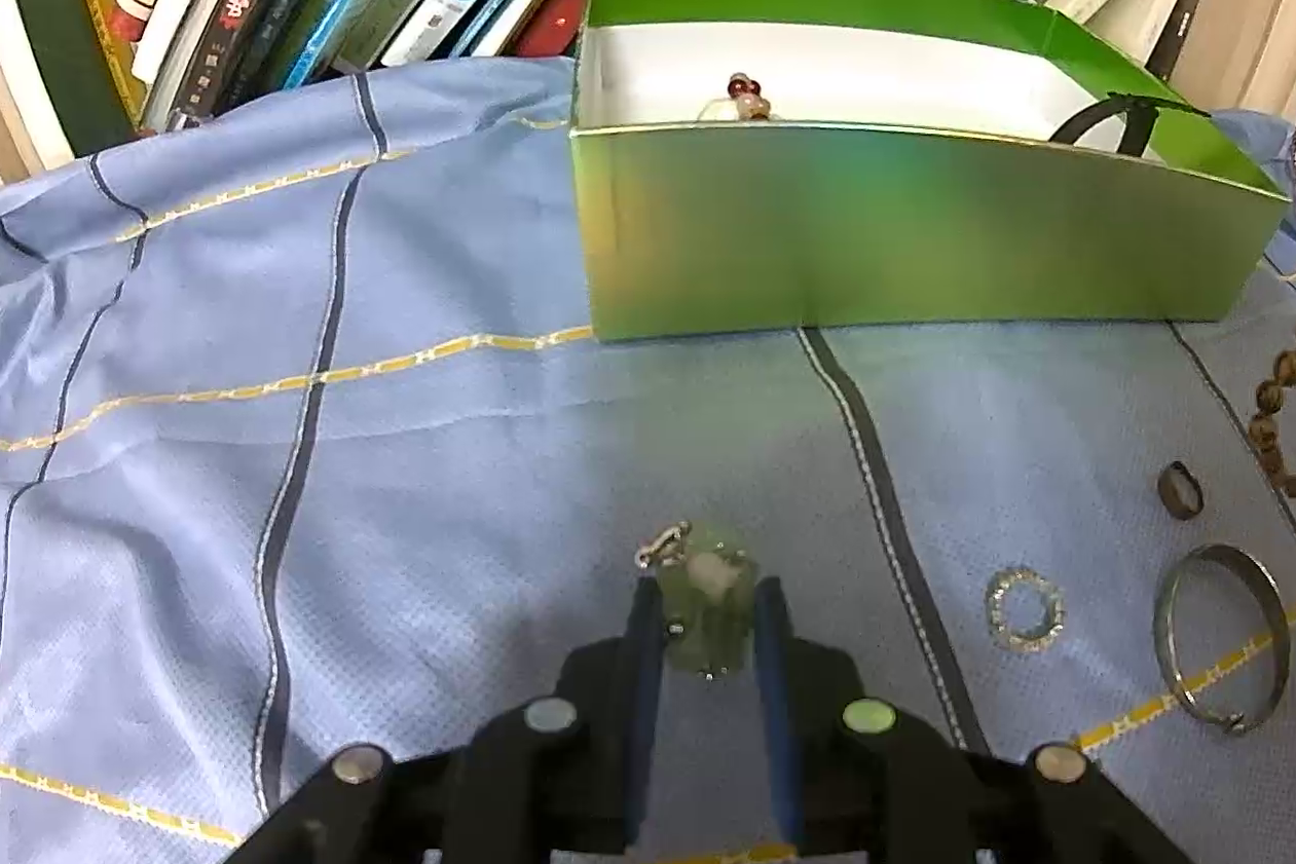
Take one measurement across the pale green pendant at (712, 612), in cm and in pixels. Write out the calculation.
Real size ≈ 3.4 cm
Endpoints: (682, 522), (733, 671)
Apparent size = √((733 - 682)² + (671 - 522)²) = 157 px
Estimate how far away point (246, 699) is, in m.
0.12
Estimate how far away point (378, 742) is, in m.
0.12
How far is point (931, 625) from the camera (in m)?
0.15
